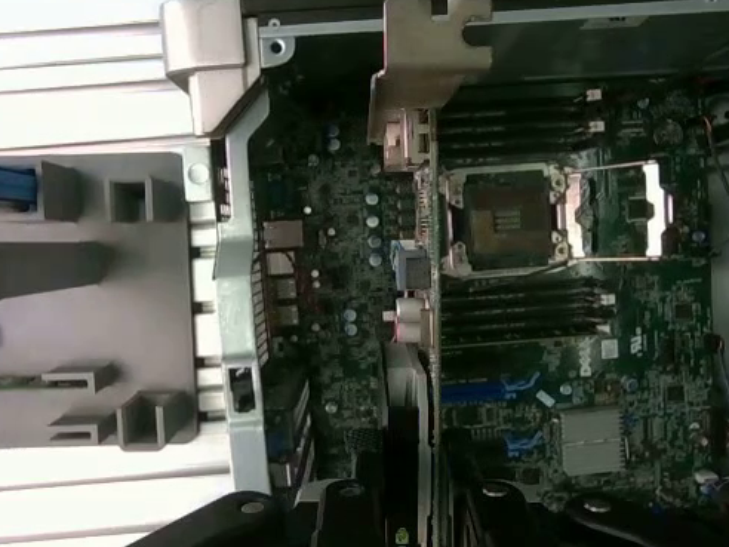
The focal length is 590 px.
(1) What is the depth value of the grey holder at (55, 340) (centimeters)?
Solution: Somewhere near 41.9 centimeters.
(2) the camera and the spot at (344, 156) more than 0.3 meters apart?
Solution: Yes.
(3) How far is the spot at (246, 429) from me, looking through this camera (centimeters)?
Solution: Approximately 25.5 centimeters.
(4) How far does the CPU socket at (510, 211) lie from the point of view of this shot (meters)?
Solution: The depth is 0.395 meters.
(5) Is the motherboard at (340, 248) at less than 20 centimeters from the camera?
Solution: No.
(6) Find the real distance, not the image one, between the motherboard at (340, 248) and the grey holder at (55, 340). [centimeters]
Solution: I'd say 21.5 centimeters.
